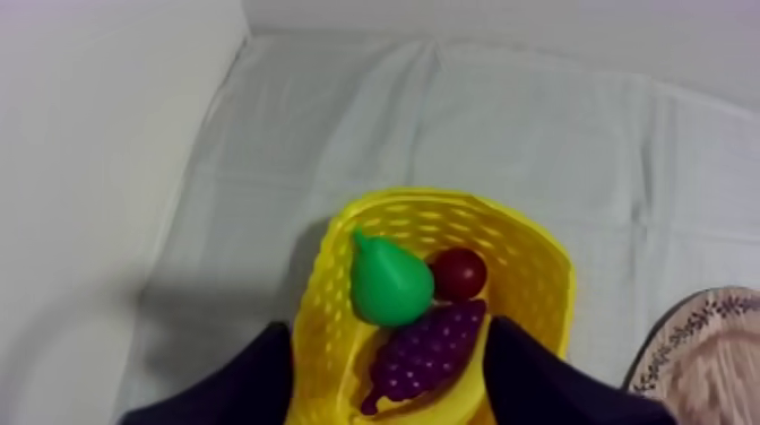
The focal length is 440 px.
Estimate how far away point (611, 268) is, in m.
0.389
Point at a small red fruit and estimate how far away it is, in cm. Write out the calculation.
Position in the image: (460, 272)
Edges: (454, 247), (464, 301)
Size in pixels = √((464 - 454)² + (301 - 247)²) = 55 px
Physical size ≈ 4.7 cm
Distance = focal length × physical size / size in pixels = 440 × 4.7 / 55 = 37.6 cm
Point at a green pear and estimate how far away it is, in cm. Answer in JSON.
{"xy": [390, 283], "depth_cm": 33.6}
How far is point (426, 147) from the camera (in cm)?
45.5
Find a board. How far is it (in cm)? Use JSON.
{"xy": [707, 360], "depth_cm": 33.6}
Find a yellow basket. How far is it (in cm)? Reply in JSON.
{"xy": [544, 258], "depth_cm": 31.1}
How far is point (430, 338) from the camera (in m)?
0.341
